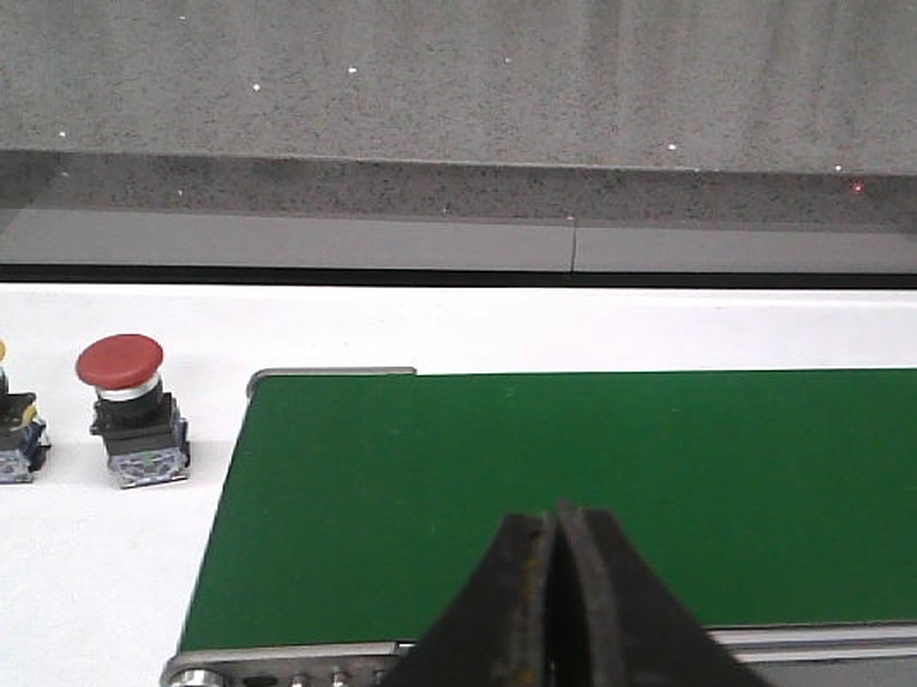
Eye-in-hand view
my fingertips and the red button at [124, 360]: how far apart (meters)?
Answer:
0.36 meters
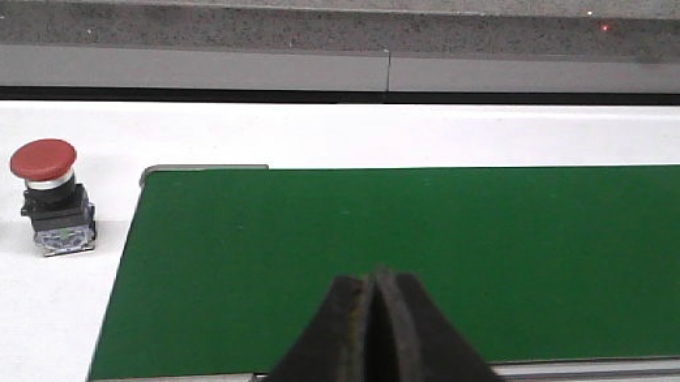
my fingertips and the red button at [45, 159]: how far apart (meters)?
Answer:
0.36 meters
